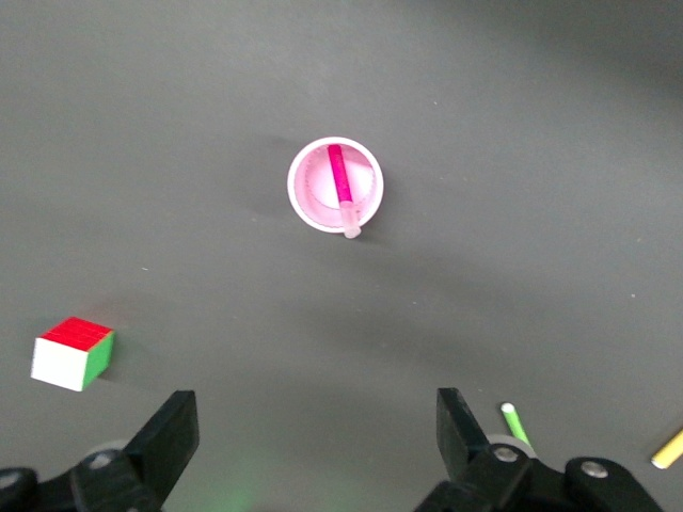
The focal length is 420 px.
In the photo, does the pink marker appear to the left of the hand?
=> no
The pink marker: how far in front of the fingers, along the direction the hand points? Round it. Tell me briefly.
=> Still 25 centimeters.
